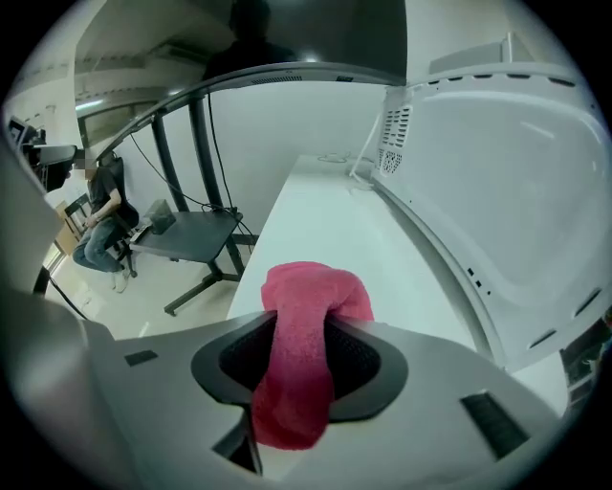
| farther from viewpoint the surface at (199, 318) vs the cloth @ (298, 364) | surface at (199, 318) |
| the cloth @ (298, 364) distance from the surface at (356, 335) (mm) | 43 |
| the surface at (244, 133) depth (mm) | 683 |
